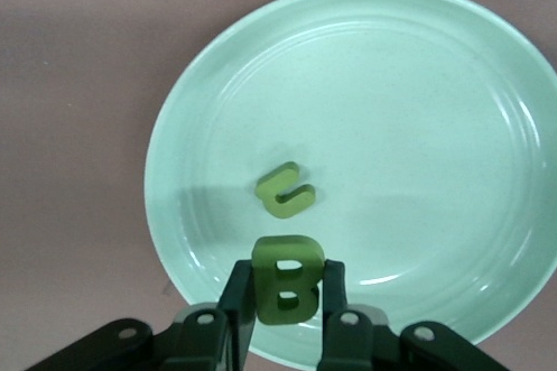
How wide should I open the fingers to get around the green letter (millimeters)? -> 21
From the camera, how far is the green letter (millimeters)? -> 209
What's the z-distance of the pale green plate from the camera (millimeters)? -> 197
